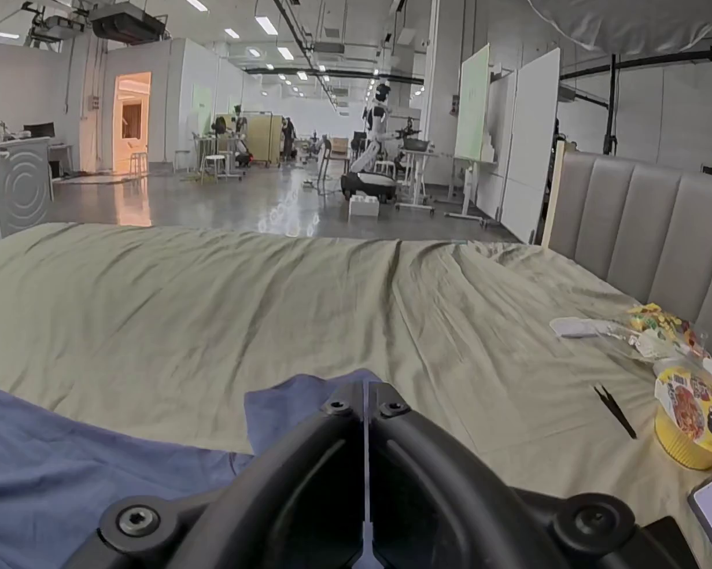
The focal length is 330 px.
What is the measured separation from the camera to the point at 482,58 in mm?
3020

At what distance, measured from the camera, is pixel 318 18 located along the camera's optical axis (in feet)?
19.530

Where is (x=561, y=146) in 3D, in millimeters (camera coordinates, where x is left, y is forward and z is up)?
(-702, 900, 454)

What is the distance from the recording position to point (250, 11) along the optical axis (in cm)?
528.0

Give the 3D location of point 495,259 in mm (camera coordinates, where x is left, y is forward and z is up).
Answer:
(-394, 868, 65)

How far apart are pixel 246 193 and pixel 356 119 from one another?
11.776ft

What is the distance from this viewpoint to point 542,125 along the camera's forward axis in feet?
7.313

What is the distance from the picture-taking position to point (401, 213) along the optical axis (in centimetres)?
376.4

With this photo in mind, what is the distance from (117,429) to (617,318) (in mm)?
854

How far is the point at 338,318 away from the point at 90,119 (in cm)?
806.2

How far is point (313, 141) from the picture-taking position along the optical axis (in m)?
6.675

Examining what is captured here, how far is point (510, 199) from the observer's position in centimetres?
300.5

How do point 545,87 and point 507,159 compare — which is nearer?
point 545,87

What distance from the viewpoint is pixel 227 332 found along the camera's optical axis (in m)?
0.480

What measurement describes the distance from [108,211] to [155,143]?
3.413 metres

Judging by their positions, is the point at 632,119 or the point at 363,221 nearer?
the point at 363,221

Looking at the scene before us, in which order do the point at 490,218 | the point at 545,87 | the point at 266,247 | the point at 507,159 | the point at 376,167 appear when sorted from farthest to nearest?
the point at 376,167
the point at 490,218
the point at 507,159
the point at 545,87
the point at 266,247

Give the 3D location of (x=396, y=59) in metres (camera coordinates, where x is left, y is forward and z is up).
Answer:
(-0.882, 6.120, 4.985)

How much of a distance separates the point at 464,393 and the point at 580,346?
26.5 centimetres

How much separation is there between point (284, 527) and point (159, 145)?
764.8cm

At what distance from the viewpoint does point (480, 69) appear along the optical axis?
3.125 m

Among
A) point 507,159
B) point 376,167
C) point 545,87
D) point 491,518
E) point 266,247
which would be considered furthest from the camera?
point 376,167

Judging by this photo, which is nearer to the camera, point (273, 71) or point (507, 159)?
point (507, 159)
